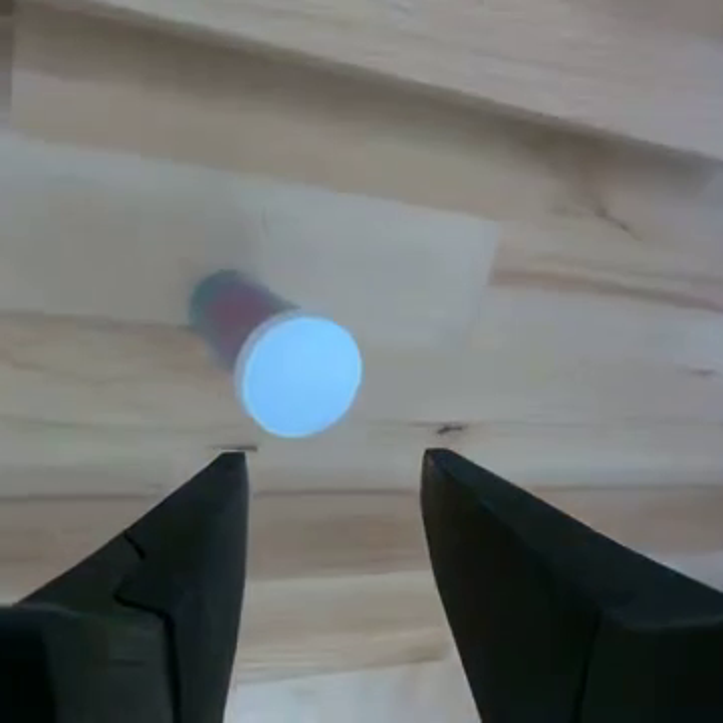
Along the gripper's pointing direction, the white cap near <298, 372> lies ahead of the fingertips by 1.1 in.
